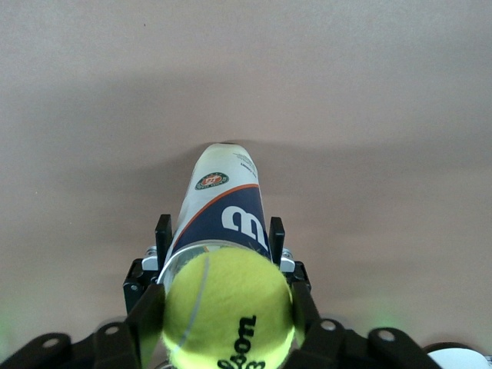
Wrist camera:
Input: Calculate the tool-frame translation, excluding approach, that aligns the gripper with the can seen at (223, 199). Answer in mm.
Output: Left 6 mm / up 45 mm
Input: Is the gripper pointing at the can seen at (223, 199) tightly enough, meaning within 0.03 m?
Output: No
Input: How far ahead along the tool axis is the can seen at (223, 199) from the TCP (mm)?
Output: 49 mm
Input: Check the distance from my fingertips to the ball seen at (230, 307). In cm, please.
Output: 3.8 cm
